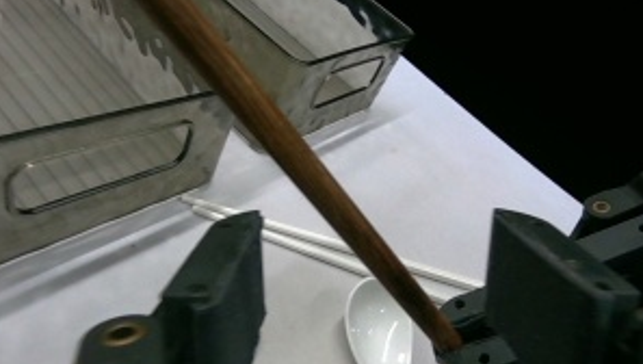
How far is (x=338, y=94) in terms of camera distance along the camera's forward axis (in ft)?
1.165

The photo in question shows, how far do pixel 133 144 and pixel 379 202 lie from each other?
171mm

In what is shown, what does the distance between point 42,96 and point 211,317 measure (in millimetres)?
273

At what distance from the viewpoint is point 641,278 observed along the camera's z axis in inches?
5.44

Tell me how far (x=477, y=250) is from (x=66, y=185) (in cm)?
27.9

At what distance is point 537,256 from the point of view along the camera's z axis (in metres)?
0.080

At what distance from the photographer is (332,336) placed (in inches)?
9.88

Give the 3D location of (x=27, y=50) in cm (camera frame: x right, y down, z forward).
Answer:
(-18.4, -8.2, 30.6)

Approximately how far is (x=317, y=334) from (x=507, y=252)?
176 mm

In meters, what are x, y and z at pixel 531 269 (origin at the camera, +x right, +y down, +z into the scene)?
(0.038, 0.016, 0.082)

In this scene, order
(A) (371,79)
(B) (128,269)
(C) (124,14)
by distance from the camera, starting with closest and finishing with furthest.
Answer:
(B) (128,269) → (C) (124,14) → (A) (371,79)

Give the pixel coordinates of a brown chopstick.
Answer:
(260, 128)

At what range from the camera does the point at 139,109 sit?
20.0cm

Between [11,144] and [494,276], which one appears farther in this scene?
[11,144]

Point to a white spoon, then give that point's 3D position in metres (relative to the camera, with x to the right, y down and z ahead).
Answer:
(384,352), at (0.034, 0.091, 0.244)

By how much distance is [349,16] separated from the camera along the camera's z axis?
1.378ft

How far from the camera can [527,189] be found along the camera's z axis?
1.472 ft

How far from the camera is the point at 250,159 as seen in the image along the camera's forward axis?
1.058 ft
